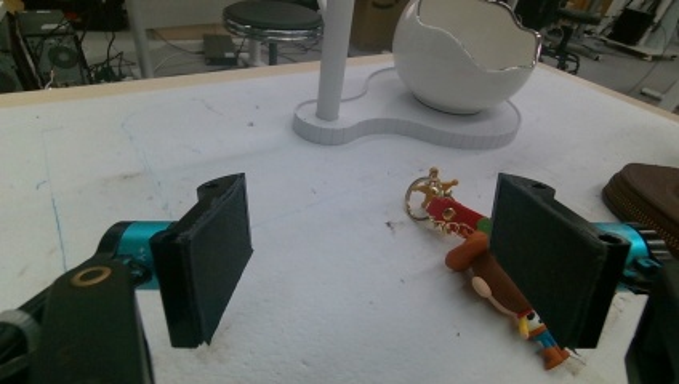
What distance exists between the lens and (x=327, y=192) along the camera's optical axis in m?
0.244

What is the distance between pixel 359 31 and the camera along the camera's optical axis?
2.485 m

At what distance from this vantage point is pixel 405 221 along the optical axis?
0.232m

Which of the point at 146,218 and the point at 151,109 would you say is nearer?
the point at 146,218

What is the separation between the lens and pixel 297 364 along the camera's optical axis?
5.92 inches

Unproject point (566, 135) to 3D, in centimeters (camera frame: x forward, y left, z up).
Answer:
(37.9, -24.8, 6.3)

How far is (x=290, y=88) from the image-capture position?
0.370m

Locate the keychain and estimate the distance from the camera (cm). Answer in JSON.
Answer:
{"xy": [482, 264], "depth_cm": 18.0}

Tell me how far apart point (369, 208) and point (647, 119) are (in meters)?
0.455

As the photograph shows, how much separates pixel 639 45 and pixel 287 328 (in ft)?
15.491

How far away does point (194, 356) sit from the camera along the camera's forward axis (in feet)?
0.482

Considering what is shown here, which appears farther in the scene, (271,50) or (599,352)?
(271,50)

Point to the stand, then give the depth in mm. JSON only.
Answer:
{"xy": [335, 60], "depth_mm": 272}

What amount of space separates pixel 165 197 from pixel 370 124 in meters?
0.179

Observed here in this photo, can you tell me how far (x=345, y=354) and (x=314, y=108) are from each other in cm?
22.0

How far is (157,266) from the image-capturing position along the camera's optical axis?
0.227 ft

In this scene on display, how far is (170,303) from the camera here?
7.1cm

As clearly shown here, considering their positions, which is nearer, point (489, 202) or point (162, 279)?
point (162, 279)

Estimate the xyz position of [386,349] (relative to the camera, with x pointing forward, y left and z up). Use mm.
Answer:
(161, -22, -73)
